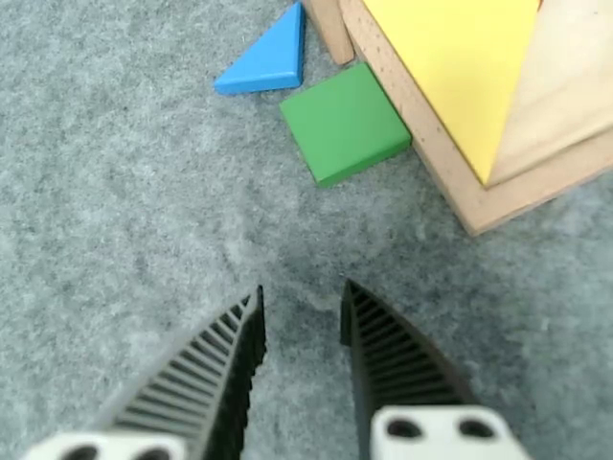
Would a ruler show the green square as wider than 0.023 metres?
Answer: yes
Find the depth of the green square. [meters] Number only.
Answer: 0.149
